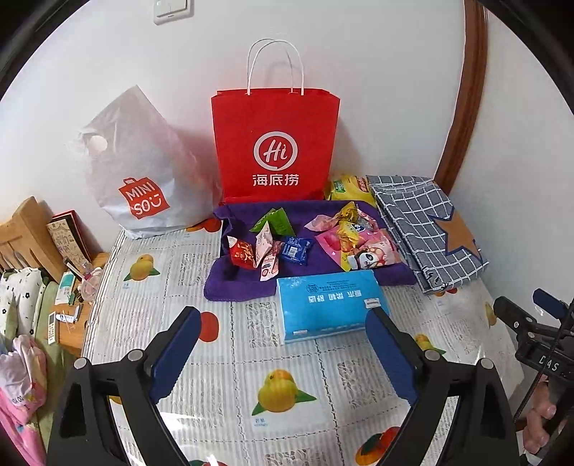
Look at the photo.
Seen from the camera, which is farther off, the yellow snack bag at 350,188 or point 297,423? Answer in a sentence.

Looking at the yellow snack bag at 350,188 and point 297,423, the one further back is the yellow snack bag at 350,188.

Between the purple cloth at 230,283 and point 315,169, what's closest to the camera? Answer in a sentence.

Comparing how far the purple cloth at 230,283 and point 315,169 are from the camera, the nearer is the purple cloth at 230,283.

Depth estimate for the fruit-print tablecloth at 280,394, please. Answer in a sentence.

The fruit-print tablecloth at 280,394 lies at roughly 25.2cm from the camera.

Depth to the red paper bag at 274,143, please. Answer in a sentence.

The camera depth at the red paper bag at 274,143 is 38.2cm.

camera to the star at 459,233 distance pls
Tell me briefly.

The camera is separated from the star at 459,233 by 44.0cm.

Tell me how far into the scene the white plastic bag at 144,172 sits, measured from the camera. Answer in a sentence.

Relative to the camera, the white plastic bag at 144,172 sits at a depth of 31.6cm.

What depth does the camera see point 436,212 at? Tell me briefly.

Looking through the camera, point 436,212 is about 48.8cm away.

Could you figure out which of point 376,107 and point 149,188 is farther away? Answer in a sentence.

Of the two, point 376,107 and point 149,188, the farther is point 376,107.

